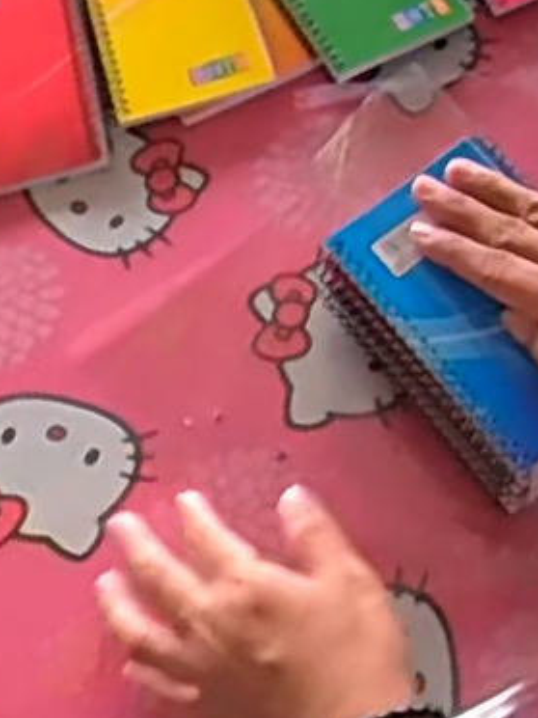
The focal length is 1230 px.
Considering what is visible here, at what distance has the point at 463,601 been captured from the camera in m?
0.529

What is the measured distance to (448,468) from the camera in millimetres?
550

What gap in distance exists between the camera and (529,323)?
49.6 centimetres

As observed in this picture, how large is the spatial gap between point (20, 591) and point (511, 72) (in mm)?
341

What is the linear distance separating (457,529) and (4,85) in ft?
1.056

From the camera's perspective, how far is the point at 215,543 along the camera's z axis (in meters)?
0.509

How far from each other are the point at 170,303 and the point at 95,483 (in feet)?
0.294

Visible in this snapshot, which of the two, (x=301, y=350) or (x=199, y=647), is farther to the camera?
(x=301, y=350)

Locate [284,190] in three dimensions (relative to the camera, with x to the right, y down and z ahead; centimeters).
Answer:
(0.8, -8.3, 60.5)

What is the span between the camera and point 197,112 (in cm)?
62.2

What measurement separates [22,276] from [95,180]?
0.060 metres

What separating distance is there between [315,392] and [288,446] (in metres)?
0.028

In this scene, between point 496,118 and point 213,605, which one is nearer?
point 213,605

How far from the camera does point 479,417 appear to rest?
1.632 ft

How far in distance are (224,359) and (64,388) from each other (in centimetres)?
7.5

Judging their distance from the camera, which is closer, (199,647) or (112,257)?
(199,647)

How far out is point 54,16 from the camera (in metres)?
0.648

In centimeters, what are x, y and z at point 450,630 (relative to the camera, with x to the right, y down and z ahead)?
(7.6, 11.2, 52.6)

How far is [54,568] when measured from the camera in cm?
55.6

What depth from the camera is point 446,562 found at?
53.5cm

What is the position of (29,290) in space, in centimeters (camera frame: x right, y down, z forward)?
(-11.4, -3.4, 60.4)
